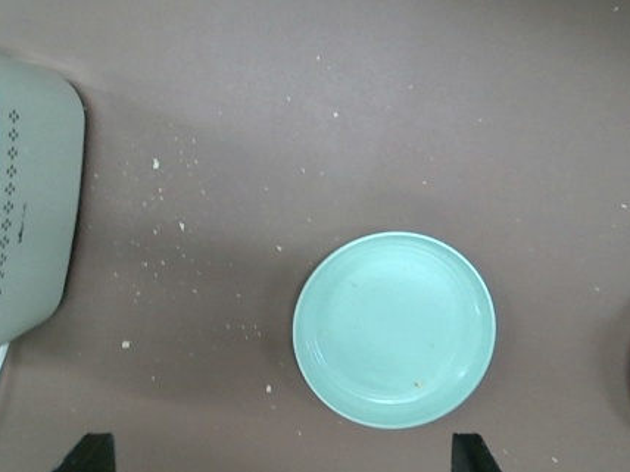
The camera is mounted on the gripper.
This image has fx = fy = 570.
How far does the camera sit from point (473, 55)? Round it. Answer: roughly 21 inches
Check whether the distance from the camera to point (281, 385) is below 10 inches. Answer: no
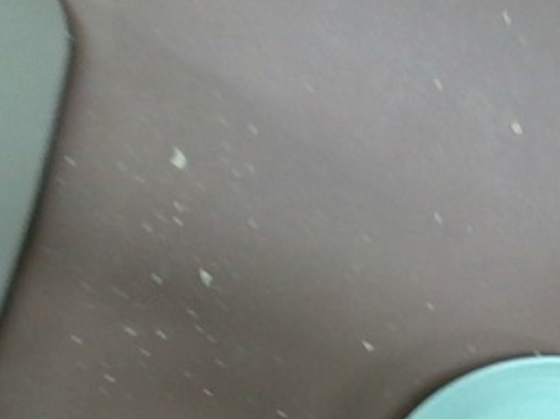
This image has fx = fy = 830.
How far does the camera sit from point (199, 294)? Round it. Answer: roughly 18 inches
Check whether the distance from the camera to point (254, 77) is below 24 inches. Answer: yes
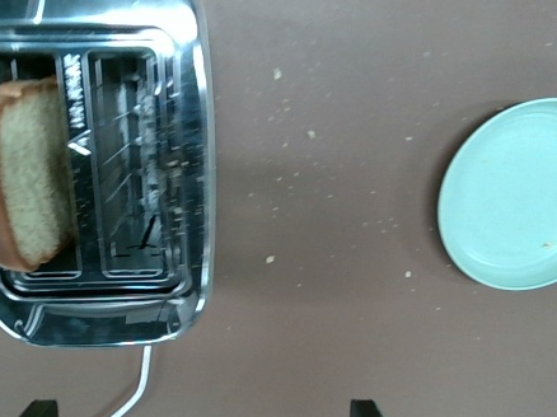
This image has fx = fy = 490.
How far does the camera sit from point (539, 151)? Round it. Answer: roughly 20 inches
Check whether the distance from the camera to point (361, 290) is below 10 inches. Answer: no
